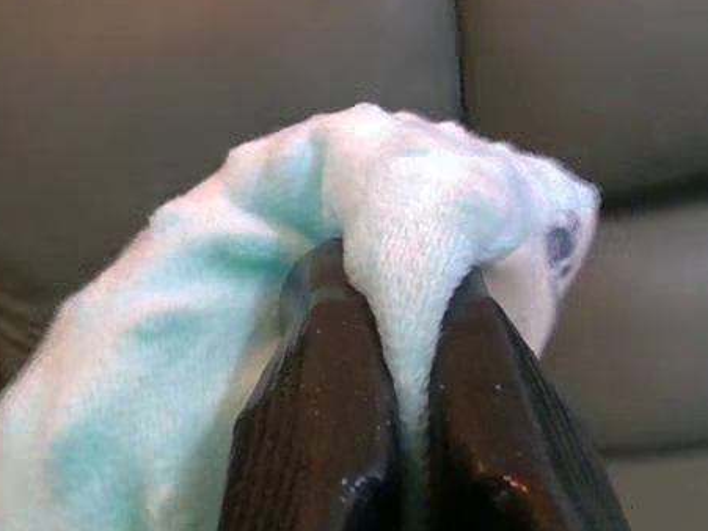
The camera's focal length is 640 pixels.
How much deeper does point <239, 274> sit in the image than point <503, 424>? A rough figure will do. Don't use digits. Forty-six millimetres.
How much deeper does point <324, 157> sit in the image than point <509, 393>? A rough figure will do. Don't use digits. Forty-nine millimetres.
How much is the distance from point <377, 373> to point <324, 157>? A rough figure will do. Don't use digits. Fifty-five millimetres.
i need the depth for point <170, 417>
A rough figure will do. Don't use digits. Eighty-six millimetres.
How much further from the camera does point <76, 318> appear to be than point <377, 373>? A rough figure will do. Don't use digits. Thirty-seven millimetres.
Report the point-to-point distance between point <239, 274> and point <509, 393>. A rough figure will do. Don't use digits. Fifty-seven millimetres.
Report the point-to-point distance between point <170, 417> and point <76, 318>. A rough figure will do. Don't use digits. Twenty-seven millimetres.
